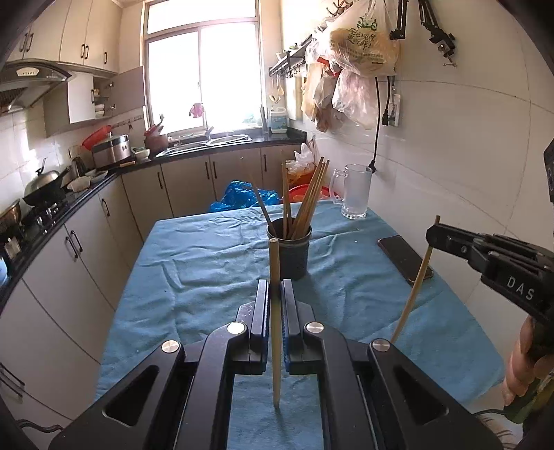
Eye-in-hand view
The z-distance from the camera to point x=178, y=181 is 141.5 cm.
Point x=425, y=292 sits 34.6 cm from the camera.
Between point x=259, y=266 and point x=170, y=201, the one more in the foreground is point x=259, y=266.
